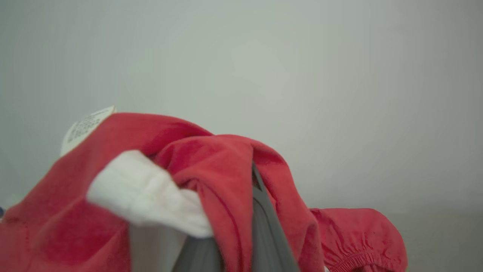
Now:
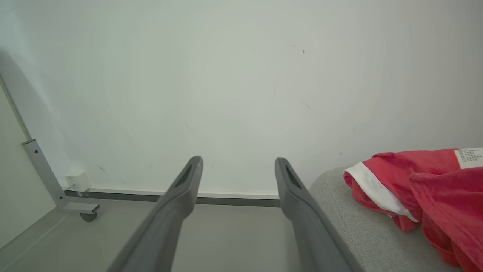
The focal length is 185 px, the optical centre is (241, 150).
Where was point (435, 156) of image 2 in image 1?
[350, 218]
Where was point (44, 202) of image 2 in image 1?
out of view
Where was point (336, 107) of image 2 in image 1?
[287, 156]
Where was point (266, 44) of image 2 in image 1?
[224, 97]
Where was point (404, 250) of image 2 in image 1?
out of view
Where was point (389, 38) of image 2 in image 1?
[329, 101]
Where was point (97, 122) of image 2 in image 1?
[50, 155]
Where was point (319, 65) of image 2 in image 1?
[271, 119]
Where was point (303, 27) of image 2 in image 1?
[257, 86]
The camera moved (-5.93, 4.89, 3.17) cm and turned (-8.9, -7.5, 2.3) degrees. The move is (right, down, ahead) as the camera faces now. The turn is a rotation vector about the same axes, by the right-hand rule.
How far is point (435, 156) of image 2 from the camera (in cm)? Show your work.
Same point in image 1: (350, 218)
Lens distortion: too large to triangulate
Depth ≈ 25.3 cm
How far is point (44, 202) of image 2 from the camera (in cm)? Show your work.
Same point in image 1: out of view, so can't triangulate
Depth ≈ 71.3 cm
